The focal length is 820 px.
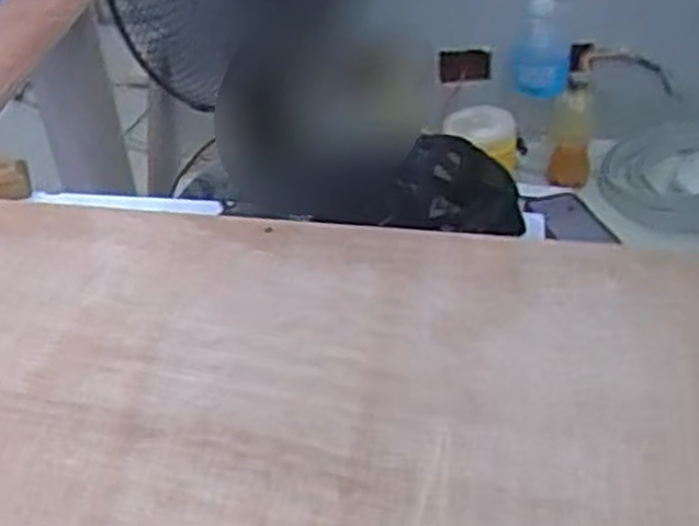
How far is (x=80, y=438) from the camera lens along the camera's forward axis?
549 millimetres

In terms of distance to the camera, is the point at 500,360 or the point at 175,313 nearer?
the point at 500,360

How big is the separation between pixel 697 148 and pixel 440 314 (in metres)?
0.733

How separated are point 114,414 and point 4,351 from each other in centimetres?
12.0

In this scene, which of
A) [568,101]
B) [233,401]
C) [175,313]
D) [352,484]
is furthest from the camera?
[568,101]

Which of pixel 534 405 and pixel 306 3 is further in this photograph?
pixel 306 3

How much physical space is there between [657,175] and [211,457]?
33.91 inches

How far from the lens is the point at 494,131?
101.4 centimetres

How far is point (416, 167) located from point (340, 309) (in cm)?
20.6

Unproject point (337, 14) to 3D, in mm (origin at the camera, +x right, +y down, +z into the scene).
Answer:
(-18, -372, 1236)

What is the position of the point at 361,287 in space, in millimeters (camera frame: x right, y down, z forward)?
(9, 19, 637)

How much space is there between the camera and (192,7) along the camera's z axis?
0.945m

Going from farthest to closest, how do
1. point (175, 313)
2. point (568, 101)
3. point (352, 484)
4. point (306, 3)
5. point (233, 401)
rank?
1. point (306, 3)
2. point (568, 101)
3. point (175, 313)
4. point (233, 401)
5. point (352, 484)

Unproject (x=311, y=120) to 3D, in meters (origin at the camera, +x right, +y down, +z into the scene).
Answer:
(-0.053, -0.196, 1.131)

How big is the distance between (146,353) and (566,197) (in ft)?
2.344

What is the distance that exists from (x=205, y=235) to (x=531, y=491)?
0.346 meters

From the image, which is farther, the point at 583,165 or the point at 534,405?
the point at 583,165

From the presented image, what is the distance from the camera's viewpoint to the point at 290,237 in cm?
68.6

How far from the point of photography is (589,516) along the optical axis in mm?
478

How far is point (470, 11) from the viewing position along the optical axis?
4.084 feet

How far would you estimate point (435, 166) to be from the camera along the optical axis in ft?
2.512

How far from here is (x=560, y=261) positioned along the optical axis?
2.054 feet

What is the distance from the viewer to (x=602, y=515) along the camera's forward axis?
18.86 inches
